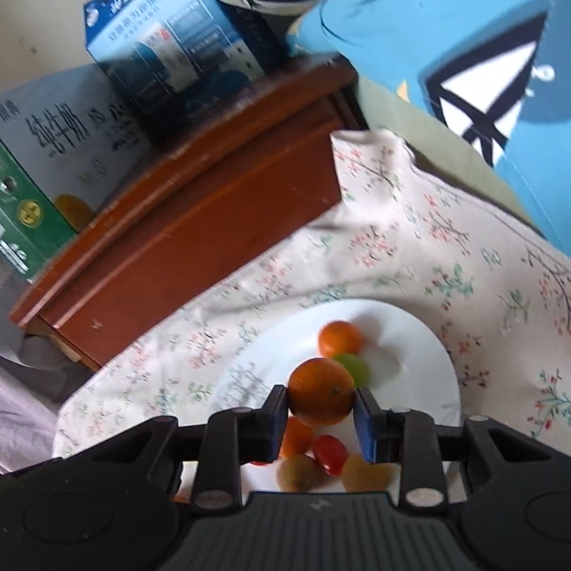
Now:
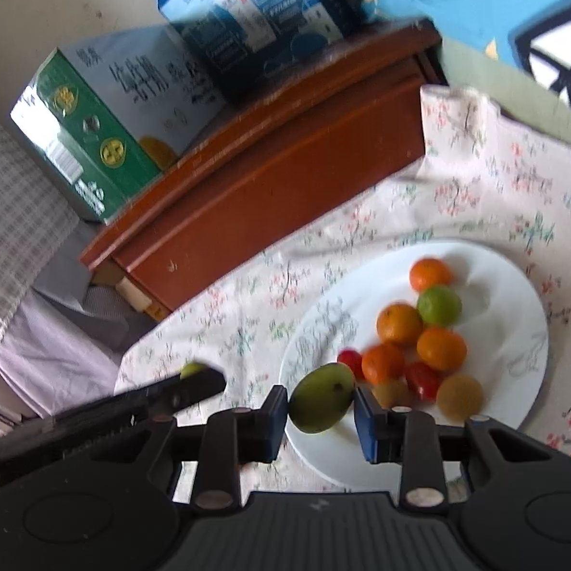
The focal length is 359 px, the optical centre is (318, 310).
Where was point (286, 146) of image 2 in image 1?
[197, 201]
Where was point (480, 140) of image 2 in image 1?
[397, 184]
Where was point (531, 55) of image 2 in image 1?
[442, 100]
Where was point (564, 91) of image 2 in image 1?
[477, 140]
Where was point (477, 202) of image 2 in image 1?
[394, 251]
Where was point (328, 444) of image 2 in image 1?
hidden
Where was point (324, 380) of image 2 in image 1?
hidden
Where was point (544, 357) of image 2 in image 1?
hidden
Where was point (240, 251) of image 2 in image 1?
[160, 307]
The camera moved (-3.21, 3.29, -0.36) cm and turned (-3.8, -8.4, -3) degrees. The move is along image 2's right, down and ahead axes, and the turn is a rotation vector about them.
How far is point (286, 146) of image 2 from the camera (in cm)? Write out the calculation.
In image 1: (197, 201)
Lens distortion: too large to triangulate
Depth by eye: about 34.4 cm
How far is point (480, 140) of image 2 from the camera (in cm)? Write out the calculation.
In image 1: (397, 184)
Lens distortion: too large to triangulate
Depth by eye: about 28.6 cm
